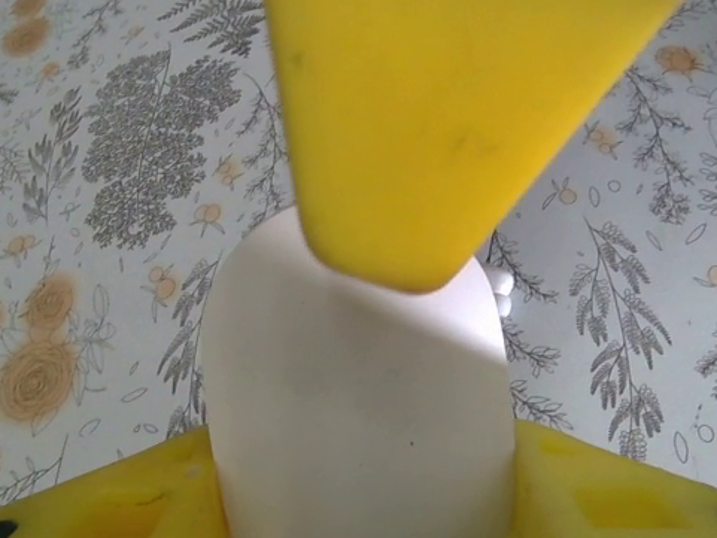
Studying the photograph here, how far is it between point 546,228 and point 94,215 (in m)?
0.250

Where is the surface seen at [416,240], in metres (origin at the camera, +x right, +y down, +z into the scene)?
(0.005, -0.003, 0.054)

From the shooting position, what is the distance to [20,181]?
360 mm

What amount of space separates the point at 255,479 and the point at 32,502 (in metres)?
0.025

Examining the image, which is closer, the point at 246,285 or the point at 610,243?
the point at 246,285

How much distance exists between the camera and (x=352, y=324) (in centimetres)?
6.9

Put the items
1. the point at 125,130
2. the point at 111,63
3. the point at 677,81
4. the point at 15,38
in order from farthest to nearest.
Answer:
the point at 15,38
the point at 111,63
the point at 125,130
the point at 677,81

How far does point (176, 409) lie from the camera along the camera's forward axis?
0.271m

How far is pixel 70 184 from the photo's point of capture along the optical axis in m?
0.350

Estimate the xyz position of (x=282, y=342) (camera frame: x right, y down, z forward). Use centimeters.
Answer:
(-0.9, 0.9, 7.0)

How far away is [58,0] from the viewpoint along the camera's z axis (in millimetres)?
443

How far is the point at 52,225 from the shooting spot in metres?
0.337

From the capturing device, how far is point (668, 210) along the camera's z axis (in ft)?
0.877

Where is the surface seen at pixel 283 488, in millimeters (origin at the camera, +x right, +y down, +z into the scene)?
(-9, 26, 70)

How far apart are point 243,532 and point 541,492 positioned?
0.038m

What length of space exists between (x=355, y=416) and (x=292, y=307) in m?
0.015

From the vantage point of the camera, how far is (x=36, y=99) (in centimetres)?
39.4

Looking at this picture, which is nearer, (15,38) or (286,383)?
(286,383)

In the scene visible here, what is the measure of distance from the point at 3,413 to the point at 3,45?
0.295 m

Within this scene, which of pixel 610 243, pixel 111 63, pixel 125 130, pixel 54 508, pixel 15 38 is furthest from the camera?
pixel 15 38

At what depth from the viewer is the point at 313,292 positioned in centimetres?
7.1

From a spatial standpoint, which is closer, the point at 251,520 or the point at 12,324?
the point at 251,520
